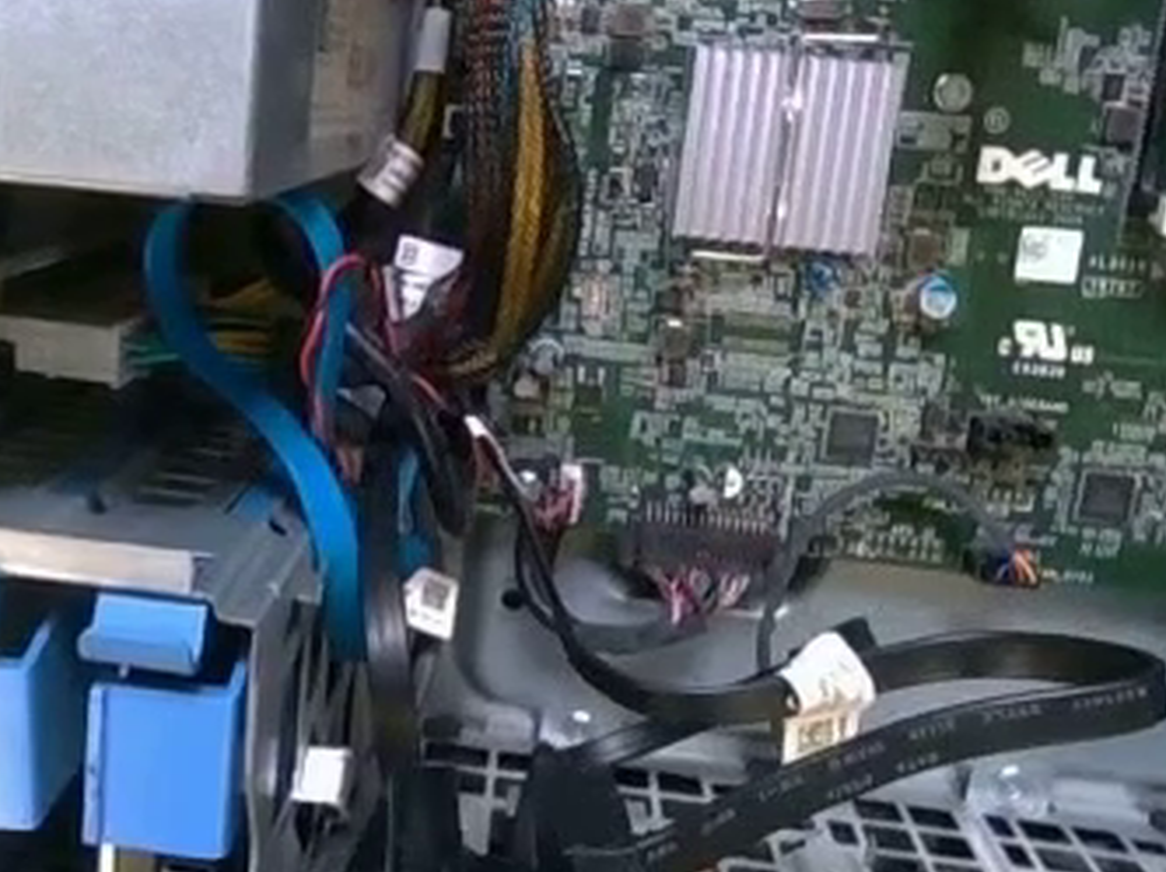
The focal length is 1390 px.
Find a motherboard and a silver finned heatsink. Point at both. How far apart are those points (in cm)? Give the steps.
Motherboard: at (1010, 173), depth ≈ 29.5 cm
Silver finned heatsink: at (793, 127), depth ≈ 29.2 cm
Gap in the image plane ≈ 4.9 cm
Depth gap = 29.5 − 29.2 = 0.3 cm
Distance = √(gap in the image plane² + depth gap²) = √(4.9² + 0.3²) = 4.9 cm
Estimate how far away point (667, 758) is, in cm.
34.1
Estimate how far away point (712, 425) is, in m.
0.316
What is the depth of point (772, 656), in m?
0.327
